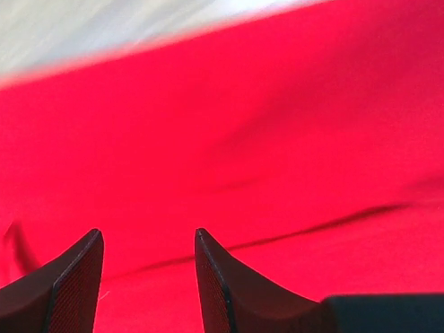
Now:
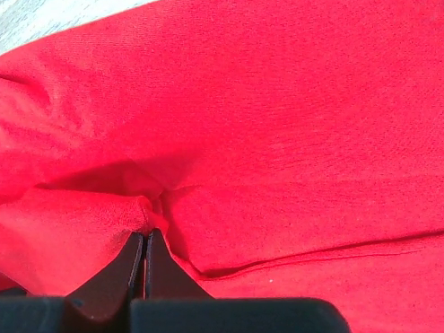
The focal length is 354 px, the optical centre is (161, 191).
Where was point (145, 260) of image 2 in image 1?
on the gripper
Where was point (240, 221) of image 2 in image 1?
hidden
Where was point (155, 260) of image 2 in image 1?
on the gripper
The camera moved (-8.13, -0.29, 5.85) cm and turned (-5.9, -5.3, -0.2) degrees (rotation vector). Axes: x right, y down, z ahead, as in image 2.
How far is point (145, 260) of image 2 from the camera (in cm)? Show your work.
Same point in image 1: it moves with the camera, so can't triangulate
Estimated depth ~ 11.6 cm
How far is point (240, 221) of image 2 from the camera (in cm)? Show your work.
Same point in image 1: hidden, so can't triangulate
Estimated depth ~ 20.0 cm
